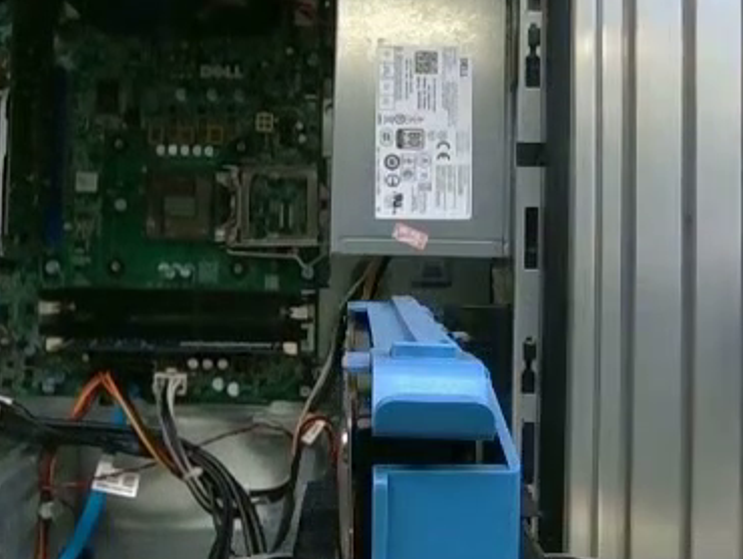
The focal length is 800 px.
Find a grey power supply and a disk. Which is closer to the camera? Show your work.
Grey power supply: pixel (426, 121), depth ≈ 35.3 cm
Disk: pixel (434, 523), depth ≈ 11.0 cm
Comparison: 11.0 < 35.3
Closer: disk
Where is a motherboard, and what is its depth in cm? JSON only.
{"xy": [161, 181], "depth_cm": 48.9}
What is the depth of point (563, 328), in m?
0.34
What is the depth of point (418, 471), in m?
0.11
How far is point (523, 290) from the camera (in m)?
0.34
